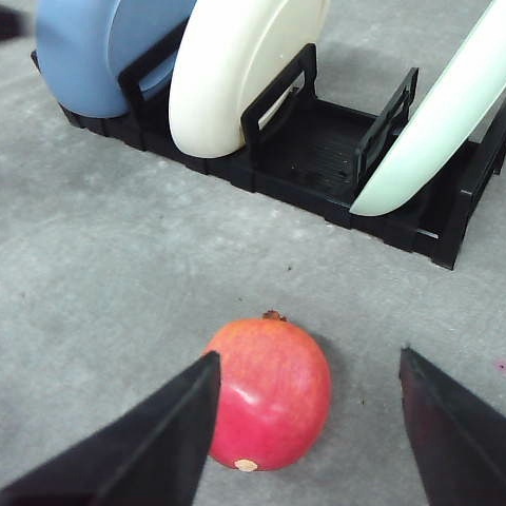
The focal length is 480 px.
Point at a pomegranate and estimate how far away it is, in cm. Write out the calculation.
Location: (273, 395)
Edge pixels: (263, 316), (274, 469)
Apparent size = √((274 - 263)² + (469 - 316)²) = 153 px
True size ≈ 7.8 cm
Distance = focal length × true size / apparent size = 480 × 7.8 / 153 = 24.5 cm
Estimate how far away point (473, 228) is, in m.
0.367
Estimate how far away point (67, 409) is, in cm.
30.8
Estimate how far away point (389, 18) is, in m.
0.556
